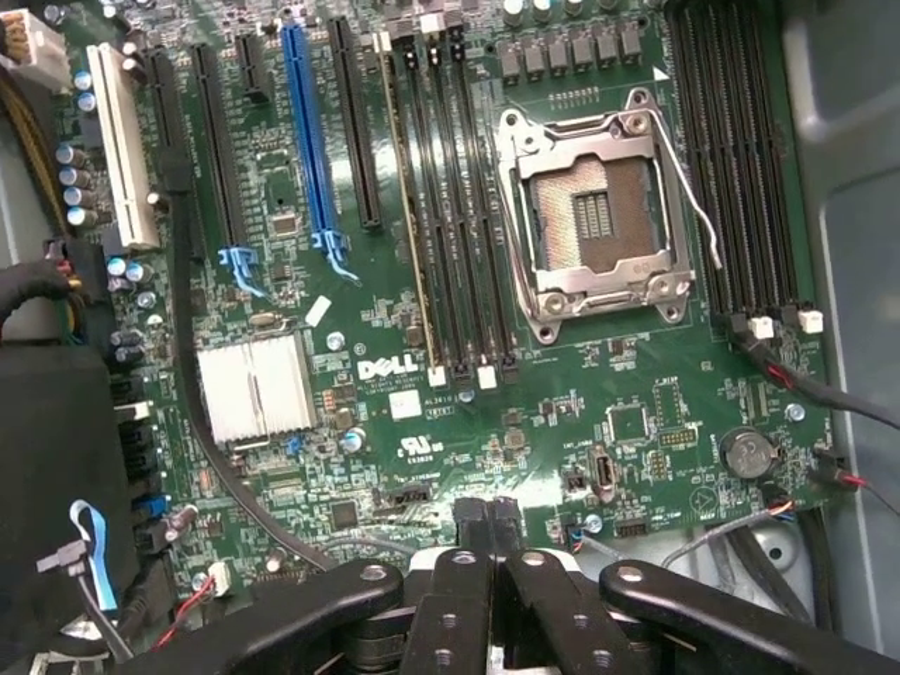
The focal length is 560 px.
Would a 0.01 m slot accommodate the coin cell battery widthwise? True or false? False.
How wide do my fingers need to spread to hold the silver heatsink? 0.046 m.
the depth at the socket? 0.241 m.
